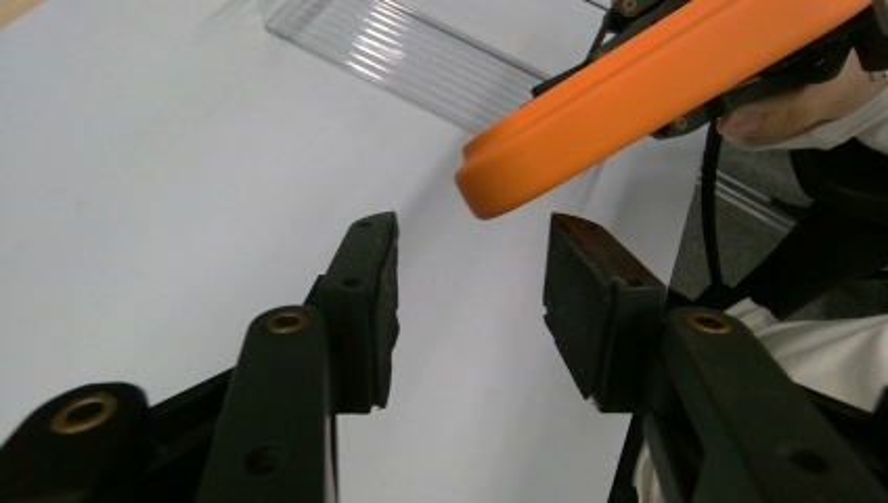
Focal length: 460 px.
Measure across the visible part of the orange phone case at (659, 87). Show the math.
Real size ≈ 1.5 cm
Edge pixels: (632, 39), (675, 116)
Size in pixels = √((675 - 632)² + (116 - 39)²) = 88 px
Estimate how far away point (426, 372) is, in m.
0.267
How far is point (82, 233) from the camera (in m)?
0.268
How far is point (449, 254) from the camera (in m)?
0.303
